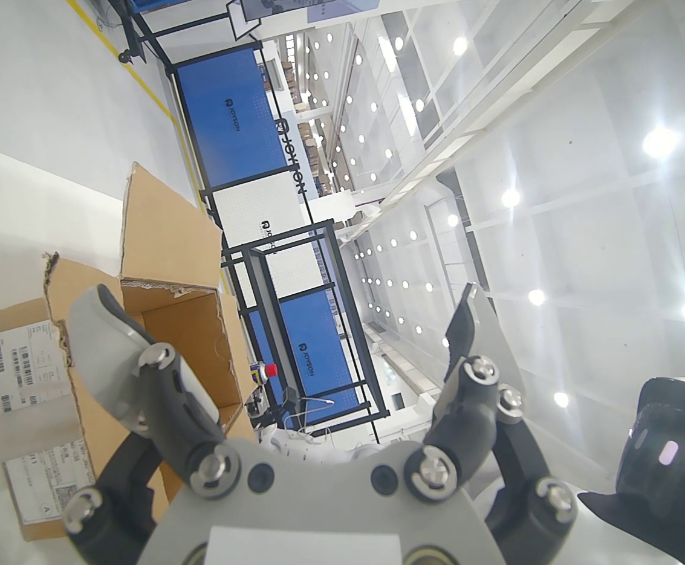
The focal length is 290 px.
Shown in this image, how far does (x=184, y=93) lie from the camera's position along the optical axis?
10.082 feet

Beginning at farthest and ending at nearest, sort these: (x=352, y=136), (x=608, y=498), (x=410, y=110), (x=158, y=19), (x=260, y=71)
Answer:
(x=352, y=136) > (x=410, y=110) > (x=260, y=71) > (x=158, y=19) > (x=608, y=498)

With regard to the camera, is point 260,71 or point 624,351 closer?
point 260,71

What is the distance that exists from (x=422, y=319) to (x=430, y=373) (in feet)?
4.093

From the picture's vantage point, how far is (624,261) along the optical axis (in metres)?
3.931

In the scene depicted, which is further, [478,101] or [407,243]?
[407,243]

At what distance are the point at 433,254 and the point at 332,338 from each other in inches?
148.52

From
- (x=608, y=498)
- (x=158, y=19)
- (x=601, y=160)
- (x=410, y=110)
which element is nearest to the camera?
(x=608, y=498)

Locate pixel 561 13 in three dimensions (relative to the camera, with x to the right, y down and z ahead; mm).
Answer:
(2828, -3432, 3420)

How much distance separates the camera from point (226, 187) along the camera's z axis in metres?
3.145

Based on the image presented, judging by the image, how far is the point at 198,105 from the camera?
121.57 inches

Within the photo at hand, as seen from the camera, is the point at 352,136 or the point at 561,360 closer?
the point at 561,360

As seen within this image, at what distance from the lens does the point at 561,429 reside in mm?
4809

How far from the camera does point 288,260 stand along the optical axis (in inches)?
131.09

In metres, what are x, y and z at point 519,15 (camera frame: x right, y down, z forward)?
(2.389, -3.570, 3.637)

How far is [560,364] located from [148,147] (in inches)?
241.49

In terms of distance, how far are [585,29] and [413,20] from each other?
232.8cm

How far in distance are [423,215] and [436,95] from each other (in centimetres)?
227.1

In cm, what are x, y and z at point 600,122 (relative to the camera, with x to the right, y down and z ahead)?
(355.2, -219.7, 386.7)

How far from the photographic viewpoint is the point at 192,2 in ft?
7.992

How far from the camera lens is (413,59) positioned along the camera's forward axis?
4.713m

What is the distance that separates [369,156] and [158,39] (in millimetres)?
4527

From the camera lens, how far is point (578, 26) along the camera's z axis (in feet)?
11.157
